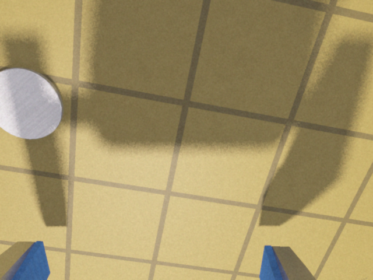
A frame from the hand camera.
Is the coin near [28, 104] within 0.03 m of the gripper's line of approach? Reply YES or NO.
NO.
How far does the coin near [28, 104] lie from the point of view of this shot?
0.094 m.
